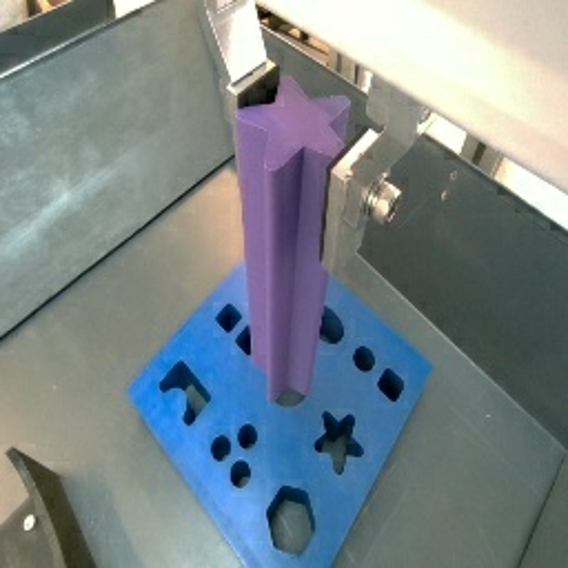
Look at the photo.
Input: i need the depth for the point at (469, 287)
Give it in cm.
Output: 39.1
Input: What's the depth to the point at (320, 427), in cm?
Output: 33.3
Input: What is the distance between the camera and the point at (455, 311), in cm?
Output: 41.2
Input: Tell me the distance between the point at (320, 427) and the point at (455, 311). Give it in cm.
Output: 20.5
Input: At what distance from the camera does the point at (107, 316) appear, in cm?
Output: 44.8
